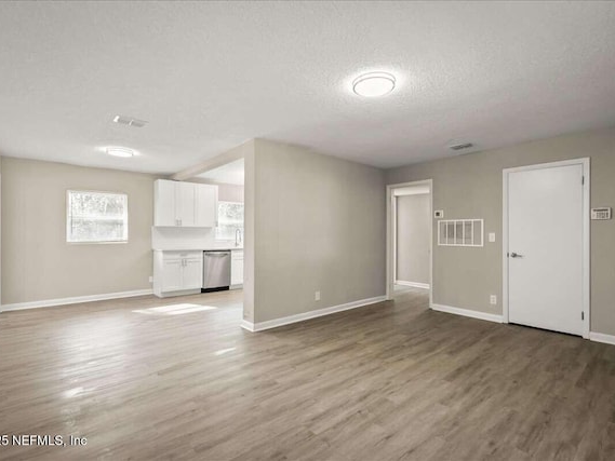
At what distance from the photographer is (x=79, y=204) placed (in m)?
6.02

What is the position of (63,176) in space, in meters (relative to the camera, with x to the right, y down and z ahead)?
(-4.26, -0.94, 5.81)

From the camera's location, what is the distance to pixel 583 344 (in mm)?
3585

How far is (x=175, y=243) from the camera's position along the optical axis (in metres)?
6.97

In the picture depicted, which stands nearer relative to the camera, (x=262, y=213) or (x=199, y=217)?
(x=262, y=213)

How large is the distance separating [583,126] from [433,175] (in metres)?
2.03

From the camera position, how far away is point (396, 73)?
8.15 ft

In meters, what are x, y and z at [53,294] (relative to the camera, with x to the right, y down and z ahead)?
(-4.36, 1.10, 5.71)

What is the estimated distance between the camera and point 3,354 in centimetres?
339

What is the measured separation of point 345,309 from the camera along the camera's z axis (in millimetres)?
5309

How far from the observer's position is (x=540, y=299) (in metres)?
4.17

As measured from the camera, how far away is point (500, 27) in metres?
1.93

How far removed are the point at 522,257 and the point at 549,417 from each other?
2.63m

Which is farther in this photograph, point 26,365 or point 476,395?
point 26,365

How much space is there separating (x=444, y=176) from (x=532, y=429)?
389cm

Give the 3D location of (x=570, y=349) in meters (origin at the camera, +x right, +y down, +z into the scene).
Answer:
(2.82, 1.28, 3.46)

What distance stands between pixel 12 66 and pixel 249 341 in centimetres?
316

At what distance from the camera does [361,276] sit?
567 centimetres

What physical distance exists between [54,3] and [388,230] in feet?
17.7

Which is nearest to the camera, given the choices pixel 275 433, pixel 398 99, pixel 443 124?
pixel 275 433

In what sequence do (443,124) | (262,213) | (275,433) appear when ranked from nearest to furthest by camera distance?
(275,433) → (443,124) → (262,213)

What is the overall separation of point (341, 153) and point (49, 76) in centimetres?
351

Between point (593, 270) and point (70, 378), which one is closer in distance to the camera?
point (70, 378)
